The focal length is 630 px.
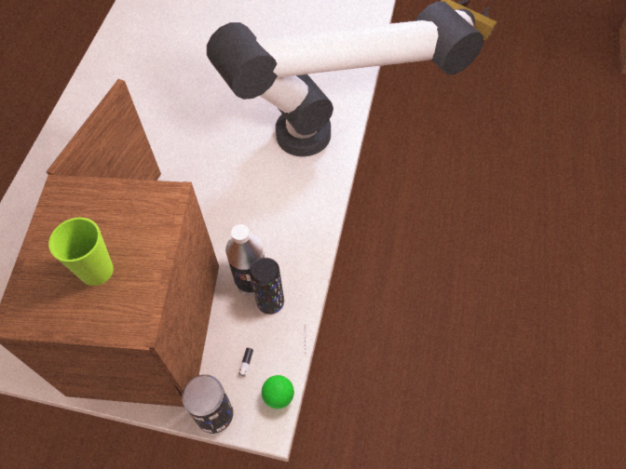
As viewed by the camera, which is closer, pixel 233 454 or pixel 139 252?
pixel 139 252

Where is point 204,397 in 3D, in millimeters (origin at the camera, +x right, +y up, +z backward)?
(-170, -256, -974)

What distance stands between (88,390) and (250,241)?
37.3 cm

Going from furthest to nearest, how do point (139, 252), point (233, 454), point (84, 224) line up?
point (233, 454)
point (139, 252)
point (84, 224)

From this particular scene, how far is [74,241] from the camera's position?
87.7cm

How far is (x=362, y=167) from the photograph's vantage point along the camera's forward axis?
2455 mm

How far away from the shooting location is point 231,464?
1893 millimetres

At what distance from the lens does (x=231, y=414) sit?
106.0cm

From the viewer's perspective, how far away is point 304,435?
6.338ft

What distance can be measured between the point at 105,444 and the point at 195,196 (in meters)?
1.25

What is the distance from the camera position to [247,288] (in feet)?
3.84

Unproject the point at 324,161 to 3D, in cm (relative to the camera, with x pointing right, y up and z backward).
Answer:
(2.5, 15.9, -135.9)

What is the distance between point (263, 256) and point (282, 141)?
1.095 feet

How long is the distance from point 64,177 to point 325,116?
1.781 feet

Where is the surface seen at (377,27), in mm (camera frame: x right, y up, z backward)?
(118, 377, -1141)

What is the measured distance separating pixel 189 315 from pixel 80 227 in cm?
25.0

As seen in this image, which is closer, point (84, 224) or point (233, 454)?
point (84, 224)

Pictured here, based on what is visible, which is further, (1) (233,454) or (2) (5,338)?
(1) (233,454)

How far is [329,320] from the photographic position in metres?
2.13

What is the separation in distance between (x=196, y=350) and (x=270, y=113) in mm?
602

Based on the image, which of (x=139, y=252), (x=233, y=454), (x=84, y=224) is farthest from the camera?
(x=233, y=454)

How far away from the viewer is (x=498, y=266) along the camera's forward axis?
87.28 inches

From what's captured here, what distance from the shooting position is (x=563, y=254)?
2.23 metres
